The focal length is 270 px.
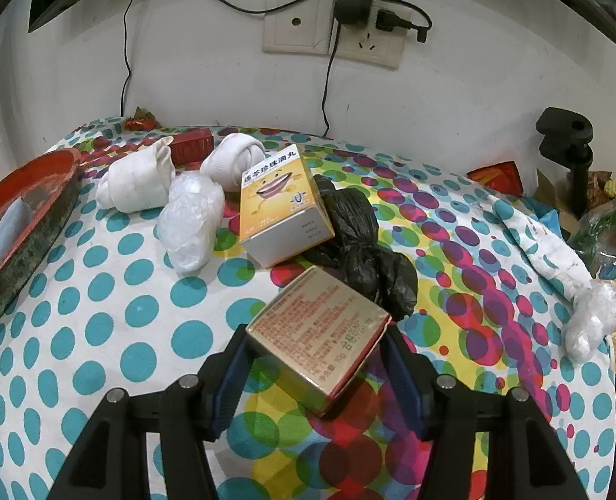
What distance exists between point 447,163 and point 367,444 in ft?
1.14

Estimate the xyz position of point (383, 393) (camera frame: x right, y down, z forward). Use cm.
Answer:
(3.9, 7.5, 12.1)

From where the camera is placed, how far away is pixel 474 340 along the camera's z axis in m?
0.14

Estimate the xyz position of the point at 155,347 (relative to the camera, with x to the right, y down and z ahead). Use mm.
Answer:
(-88, 55, 127)

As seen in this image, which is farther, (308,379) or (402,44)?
(402,44)

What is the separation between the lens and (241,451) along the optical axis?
95 mm

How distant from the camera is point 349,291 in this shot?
0.11 metres

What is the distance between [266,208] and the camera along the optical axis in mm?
163

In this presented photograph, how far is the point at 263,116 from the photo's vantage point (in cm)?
34.0

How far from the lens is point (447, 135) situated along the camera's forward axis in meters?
0.29

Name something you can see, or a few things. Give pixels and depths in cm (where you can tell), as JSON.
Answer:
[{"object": "knotted black plastic bag", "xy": [364, 245], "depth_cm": 15.6}, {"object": "crumpled clear bag", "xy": [188, 223]}, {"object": "yellow medicine box", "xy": [279, 203], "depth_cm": 15.9}, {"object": "small gold box", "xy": [317, 335], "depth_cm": 9.7}]

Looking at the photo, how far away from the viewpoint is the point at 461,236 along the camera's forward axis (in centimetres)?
22.1

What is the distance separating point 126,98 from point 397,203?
492mm

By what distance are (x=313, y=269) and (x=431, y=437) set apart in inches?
3.30

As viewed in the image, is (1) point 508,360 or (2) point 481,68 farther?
(2) point 481,68

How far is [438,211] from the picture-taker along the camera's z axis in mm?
245

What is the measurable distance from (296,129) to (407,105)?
15.3 centimetres

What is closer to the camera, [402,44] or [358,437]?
[358,437]
